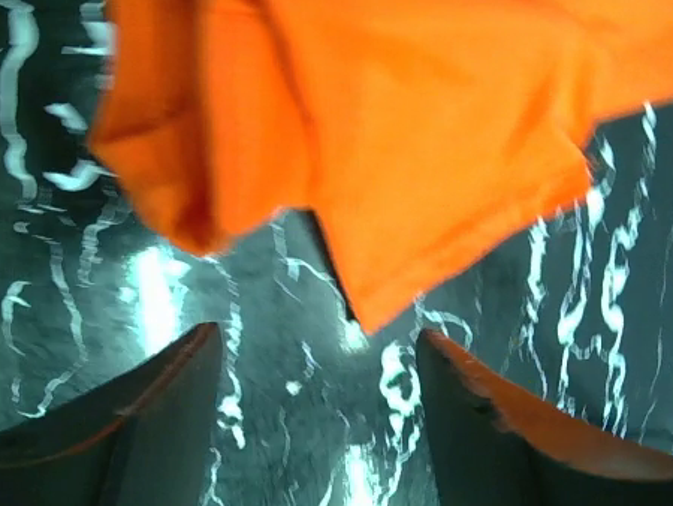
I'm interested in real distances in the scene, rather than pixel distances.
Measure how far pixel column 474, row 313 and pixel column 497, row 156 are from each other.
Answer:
0.087 metres
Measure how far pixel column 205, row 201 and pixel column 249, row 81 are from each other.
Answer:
0.042 metres
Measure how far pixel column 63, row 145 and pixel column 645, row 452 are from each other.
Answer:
0.194 metres
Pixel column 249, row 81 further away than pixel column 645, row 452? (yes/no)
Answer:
Yes
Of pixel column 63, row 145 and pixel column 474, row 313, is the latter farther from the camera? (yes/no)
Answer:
Yes
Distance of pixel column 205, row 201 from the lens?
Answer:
0.198 metres
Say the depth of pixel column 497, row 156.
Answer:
0.285 metres
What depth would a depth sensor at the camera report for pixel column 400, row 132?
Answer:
0.245 metres
